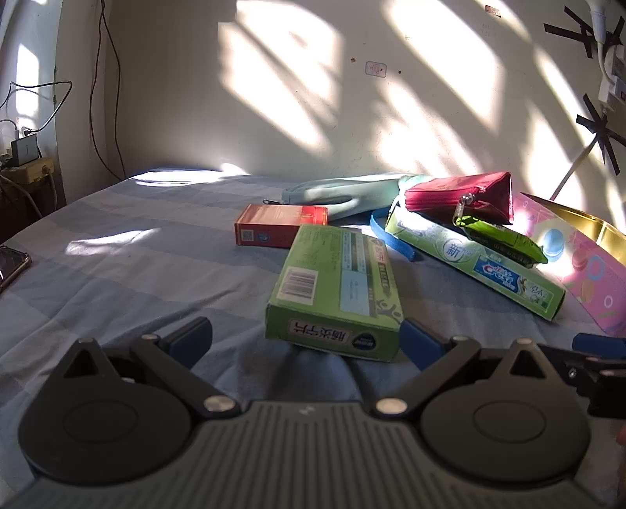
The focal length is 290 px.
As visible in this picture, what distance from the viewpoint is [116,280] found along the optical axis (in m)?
0.207

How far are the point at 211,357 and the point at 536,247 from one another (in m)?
0.267

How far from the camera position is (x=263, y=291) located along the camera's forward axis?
0.709ft

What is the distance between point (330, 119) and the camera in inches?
17.59

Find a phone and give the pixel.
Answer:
(12, 262)

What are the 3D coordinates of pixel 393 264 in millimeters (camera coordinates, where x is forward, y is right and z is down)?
(268, 83, 12)

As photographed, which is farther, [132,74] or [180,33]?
[132,74]

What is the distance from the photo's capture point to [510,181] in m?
0.226

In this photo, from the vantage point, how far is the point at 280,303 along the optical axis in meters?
0.154

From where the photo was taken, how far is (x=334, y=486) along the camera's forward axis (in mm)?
38

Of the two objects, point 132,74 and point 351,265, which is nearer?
point 351,265

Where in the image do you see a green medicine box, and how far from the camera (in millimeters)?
(337, 290), 173 millimeters

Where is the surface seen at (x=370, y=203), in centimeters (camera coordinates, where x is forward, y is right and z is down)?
(34.1, 7.8, -5.8)

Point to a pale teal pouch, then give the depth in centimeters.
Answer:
(344, 192), 32.4 centimeters

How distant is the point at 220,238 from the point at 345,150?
286 mm

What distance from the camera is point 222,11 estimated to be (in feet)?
1.207

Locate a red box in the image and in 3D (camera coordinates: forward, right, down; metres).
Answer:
[280, 226], at (0.268, -0.023, -0.024)

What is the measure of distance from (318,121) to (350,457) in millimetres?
480

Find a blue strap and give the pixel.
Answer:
(391, 239)

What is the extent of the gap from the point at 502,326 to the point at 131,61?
2.392 feet

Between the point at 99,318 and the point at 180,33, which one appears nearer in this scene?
the point at 99,318

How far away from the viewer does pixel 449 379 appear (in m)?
0.069
